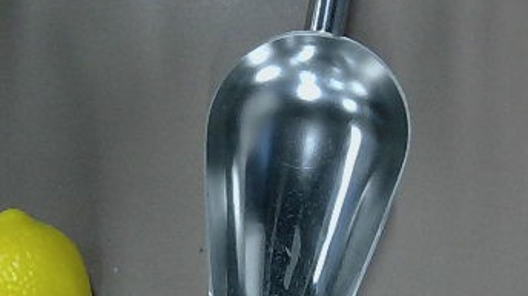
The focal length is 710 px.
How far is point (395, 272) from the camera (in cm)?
38.1
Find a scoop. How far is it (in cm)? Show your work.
Position in the image: (309, 120)
Edges: (214, 99), (404, 99)
Apparent size = 404 - 214 = 190 px
Physical size ≈ 9.0 cm
Distance from the camera = focal length * physical size / apparent size = 710 * 9.0 / 190 = 33.6 cm
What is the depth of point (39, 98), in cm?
37.5
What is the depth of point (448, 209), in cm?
38.2
